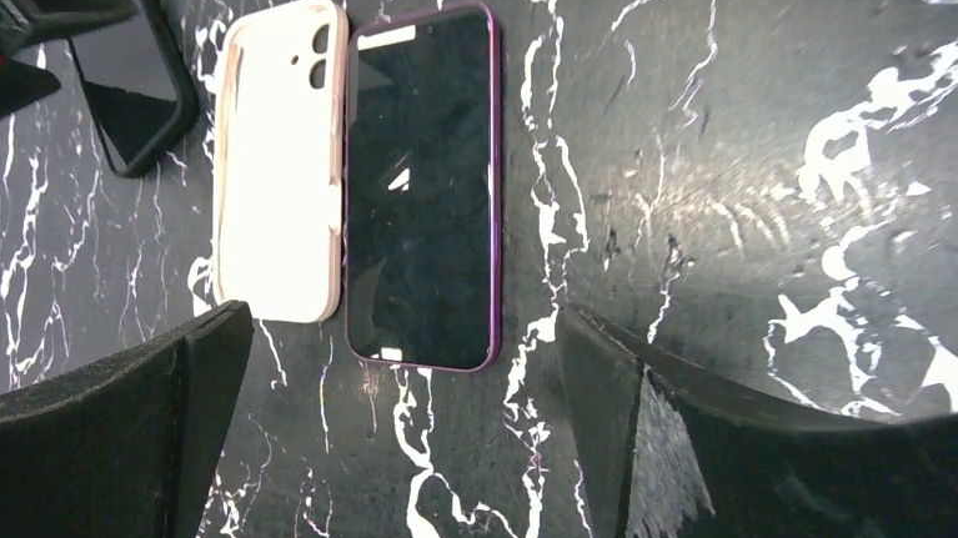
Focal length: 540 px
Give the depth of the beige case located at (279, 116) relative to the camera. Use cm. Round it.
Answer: 27 cm
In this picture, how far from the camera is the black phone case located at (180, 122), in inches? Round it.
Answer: 12 in
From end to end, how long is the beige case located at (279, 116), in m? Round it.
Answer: 0.15 m
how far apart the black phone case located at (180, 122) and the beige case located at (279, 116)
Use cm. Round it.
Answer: 7 cm
